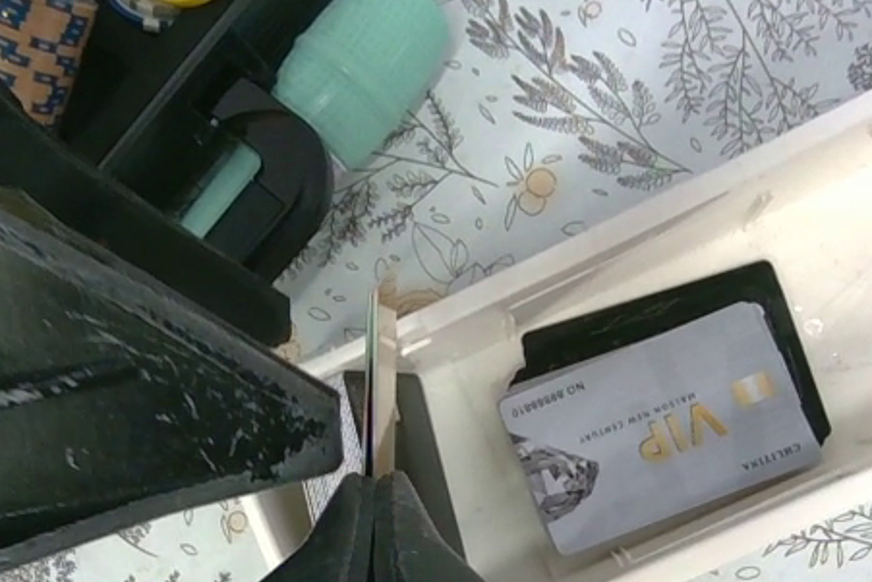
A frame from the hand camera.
Which way should the camera pan to bring the silver VIP card at 664,426 to the centre of the view, left or right?
right
Poking the silver VIP card at 664,426 so it moves away from the image's vertical centre line: right or left side?
left
